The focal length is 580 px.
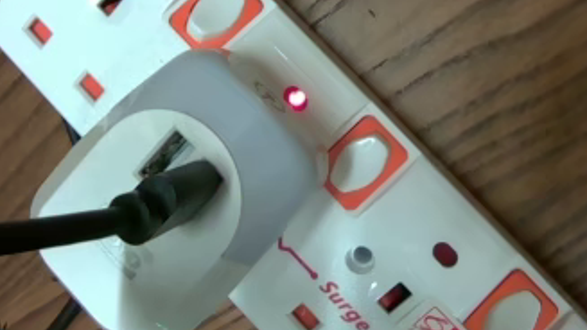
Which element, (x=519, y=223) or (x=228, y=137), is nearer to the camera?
(x=228, y=137)

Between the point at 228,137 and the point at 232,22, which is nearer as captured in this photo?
the point at 228,137

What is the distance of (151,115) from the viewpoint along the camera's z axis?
0.122m

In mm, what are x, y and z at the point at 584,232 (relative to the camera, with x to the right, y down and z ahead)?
(80, 19, 159)

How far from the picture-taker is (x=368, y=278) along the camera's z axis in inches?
5.84

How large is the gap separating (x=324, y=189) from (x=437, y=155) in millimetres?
39

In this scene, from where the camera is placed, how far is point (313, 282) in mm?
152

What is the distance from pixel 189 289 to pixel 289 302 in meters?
0.039

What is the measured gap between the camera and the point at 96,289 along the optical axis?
0.133 meters

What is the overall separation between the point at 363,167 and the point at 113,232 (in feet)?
0.229

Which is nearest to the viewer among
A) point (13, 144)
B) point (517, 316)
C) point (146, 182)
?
point (146, 182)

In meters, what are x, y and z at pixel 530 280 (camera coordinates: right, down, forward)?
(0.059, 0.029, 0.144)

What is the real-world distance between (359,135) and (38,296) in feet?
0.436

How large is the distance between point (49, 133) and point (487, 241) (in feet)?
0.468

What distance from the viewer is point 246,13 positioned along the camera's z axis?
0.151 meters

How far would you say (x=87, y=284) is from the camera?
0.438 feet

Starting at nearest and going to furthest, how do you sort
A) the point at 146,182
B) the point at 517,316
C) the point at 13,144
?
the point at 146,182 → the point at 517,316 → the point at 13,144

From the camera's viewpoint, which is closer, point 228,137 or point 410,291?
point 228,137

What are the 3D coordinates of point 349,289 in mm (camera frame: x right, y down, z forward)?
(14, 32, 150)

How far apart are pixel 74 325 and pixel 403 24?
149 mm

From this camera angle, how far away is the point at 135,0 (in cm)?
15.3

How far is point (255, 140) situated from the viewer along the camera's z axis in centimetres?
11.9

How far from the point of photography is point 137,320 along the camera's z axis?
130mm
